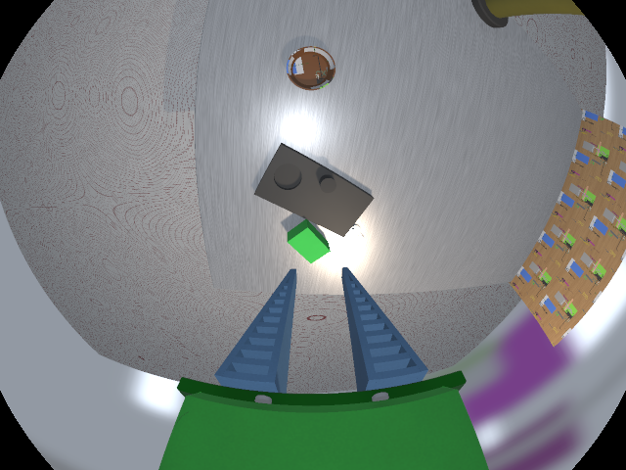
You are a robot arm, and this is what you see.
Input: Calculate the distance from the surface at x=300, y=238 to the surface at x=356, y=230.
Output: 104 millimeters.
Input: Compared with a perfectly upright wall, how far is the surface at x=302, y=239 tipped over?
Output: 89 degrees.
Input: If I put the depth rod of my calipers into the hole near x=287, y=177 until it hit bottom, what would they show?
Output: 7 millimeters.
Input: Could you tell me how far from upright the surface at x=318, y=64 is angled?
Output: 89 degrees.
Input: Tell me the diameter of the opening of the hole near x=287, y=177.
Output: 42 millimeters.
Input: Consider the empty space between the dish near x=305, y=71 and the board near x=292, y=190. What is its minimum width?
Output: 82 millimeters.
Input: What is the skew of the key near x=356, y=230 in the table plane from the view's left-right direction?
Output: 47 degrees.
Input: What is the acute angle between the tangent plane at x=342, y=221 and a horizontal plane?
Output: 0 degrees.
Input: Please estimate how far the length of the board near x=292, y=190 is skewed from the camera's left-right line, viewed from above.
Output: 32 degrees.
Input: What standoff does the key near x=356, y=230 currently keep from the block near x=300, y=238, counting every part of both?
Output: 42 millimeters.
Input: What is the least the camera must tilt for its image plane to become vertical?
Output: 55 degrees.
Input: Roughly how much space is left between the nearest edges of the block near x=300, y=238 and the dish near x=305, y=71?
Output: 204 millimeters.
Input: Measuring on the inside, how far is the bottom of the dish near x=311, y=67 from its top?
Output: 14 millimeters.
